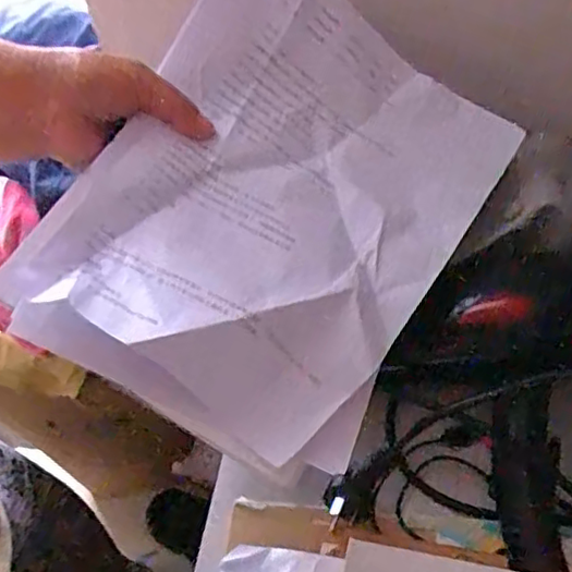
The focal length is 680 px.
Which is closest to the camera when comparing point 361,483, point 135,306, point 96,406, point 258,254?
point 135,306

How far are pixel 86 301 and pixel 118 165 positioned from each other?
100 mm

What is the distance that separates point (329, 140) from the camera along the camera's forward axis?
470mm

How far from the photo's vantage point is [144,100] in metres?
0.426

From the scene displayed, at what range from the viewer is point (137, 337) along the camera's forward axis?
0.356 m

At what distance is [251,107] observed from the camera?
1.505ft

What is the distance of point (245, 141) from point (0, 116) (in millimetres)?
145

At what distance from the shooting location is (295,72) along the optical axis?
1.527 feet

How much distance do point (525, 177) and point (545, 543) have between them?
0.850 ft

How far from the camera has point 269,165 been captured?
1.486 ft

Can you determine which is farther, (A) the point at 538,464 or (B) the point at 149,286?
(A) the point at 538,464

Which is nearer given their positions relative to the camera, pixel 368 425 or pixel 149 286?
pixel 149 286

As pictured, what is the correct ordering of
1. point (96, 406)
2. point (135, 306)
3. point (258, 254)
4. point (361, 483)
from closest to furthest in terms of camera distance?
point (135, 306), point (258, 254), point (361, 483), point (96, 406)

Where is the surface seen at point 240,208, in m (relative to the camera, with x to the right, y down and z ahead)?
(-0.028, -0.048, 0.431)

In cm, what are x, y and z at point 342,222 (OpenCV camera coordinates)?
(3.7, -4.1, 44.4)

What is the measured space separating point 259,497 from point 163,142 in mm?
248

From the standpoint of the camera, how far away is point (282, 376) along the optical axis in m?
0.404

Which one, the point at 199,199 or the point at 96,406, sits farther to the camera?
the point at 96,406

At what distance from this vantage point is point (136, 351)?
1.183 ft

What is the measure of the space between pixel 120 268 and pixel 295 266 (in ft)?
0.338

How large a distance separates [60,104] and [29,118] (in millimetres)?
19

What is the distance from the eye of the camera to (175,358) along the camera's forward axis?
0.369 metres

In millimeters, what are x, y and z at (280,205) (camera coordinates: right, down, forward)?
(-3, -51, 436)
